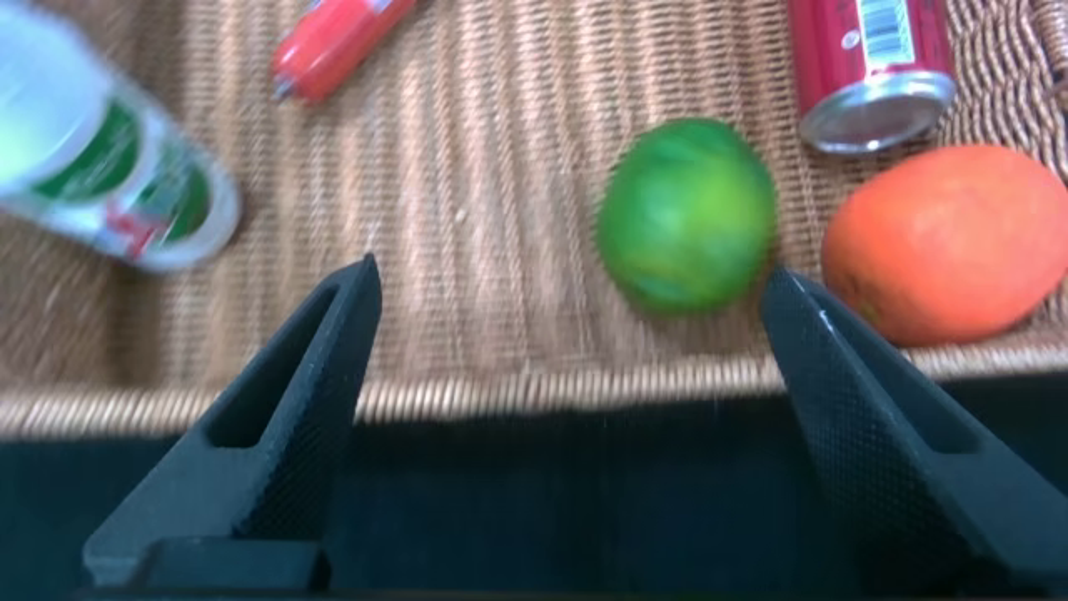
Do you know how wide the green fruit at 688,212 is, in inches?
3 inches.

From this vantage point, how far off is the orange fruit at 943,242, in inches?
7 inches.

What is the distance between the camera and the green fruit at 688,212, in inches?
8 inches.

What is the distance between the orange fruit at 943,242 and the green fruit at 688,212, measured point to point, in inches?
3 inches.

